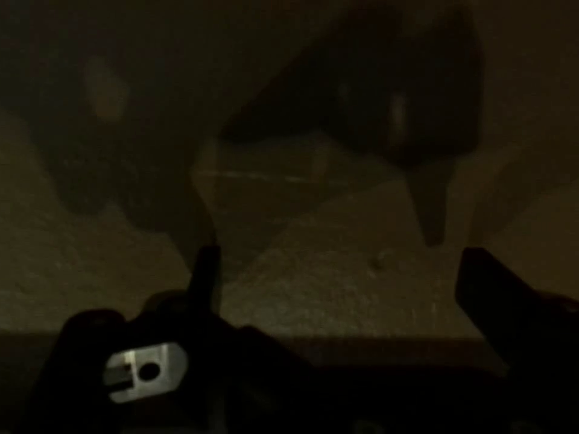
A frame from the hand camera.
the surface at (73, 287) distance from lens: 0.147 metres
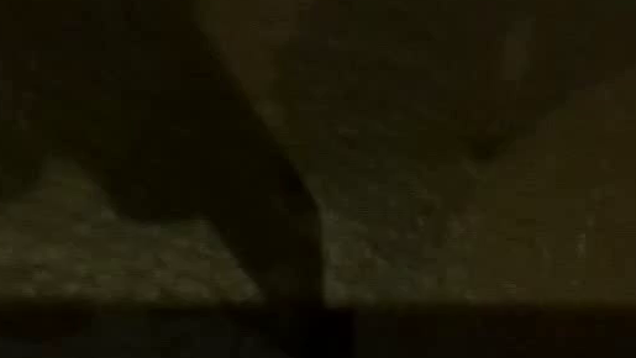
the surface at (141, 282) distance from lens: 0.151 metres
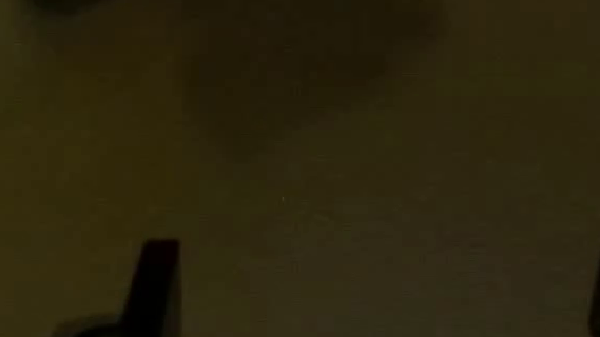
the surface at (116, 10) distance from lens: 0.706 metres
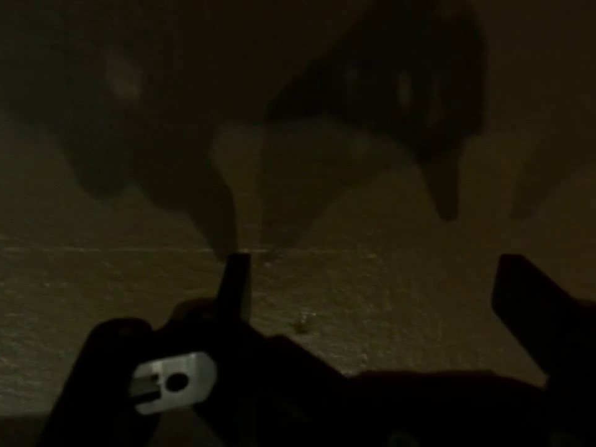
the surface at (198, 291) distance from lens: 0.166 metres
